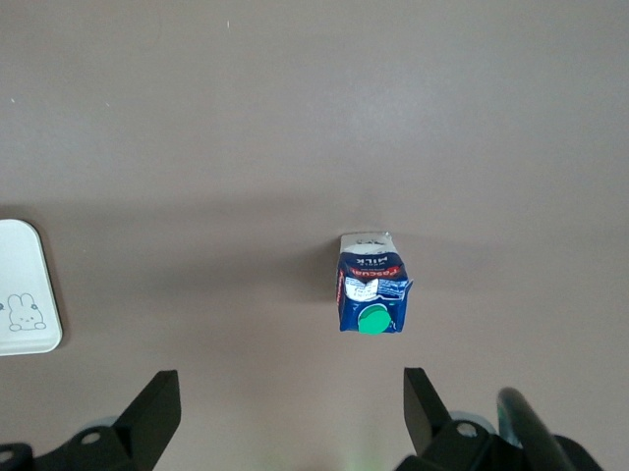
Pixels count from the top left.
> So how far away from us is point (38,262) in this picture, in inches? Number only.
23.0
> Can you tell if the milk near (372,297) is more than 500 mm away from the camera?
no
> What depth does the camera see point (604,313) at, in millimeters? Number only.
597
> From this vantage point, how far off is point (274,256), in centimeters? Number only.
58.5
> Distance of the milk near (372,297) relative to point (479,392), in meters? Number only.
0.384
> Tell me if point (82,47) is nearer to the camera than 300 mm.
no
